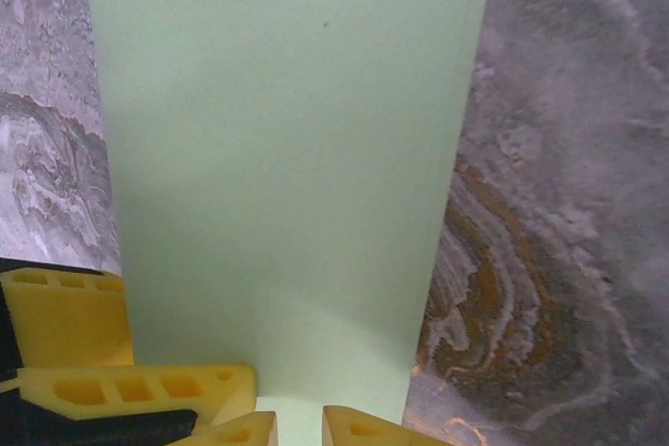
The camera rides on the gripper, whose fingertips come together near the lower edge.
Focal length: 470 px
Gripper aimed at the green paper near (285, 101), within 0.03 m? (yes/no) No
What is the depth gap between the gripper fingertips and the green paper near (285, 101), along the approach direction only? Roughly 38 mm
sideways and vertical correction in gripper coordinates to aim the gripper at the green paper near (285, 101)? 3 mm to the left and 58 mm up
